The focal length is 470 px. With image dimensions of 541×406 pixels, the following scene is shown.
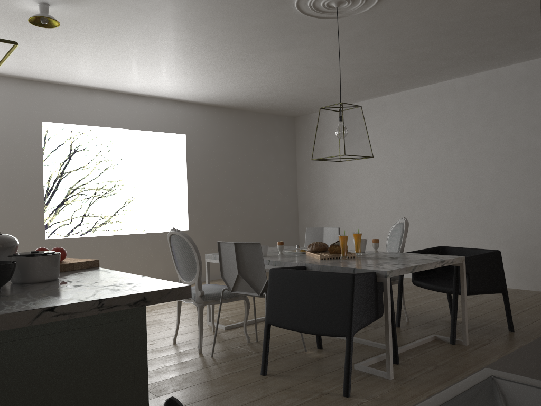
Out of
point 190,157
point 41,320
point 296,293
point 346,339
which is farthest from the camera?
point 190,157

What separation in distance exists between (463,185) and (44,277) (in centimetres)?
489

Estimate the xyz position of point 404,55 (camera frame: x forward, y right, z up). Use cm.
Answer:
(454, 130, 142)

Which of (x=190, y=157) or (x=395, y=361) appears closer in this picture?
(x=395, y=361)

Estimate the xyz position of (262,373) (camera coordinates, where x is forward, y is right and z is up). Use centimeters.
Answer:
(264, -4, -96)

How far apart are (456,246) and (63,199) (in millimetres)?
4640

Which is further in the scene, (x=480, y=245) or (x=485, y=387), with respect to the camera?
(x=480, y=245)

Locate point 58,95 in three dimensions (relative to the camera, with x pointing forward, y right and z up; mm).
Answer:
(5113, -2315, 1173)

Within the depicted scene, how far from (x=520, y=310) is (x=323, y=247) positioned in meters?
1.95

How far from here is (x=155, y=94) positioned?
18.7 feet

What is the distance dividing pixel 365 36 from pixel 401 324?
94.3 inches

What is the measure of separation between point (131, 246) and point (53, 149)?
4.73ft

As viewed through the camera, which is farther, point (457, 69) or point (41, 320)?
point (457, 69)

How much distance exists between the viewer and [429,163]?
570cm

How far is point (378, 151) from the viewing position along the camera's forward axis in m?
6.27

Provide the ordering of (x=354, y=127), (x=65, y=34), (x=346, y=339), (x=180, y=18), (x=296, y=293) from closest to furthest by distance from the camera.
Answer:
(x=346, y=339), (x=296, y=293), (x=354, y=127), (x=180, y=18), (x=65, y=34)

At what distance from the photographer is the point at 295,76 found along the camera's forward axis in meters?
5.12

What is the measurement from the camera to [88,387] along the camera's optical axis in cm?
126

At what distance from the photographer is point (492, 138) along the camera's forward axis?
513cm

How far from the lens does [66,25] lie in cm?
355

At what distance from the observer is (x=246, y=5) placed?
130 inches

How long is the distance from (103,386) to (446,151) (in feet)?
16.6

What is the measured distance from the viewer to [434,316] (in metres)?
3.86
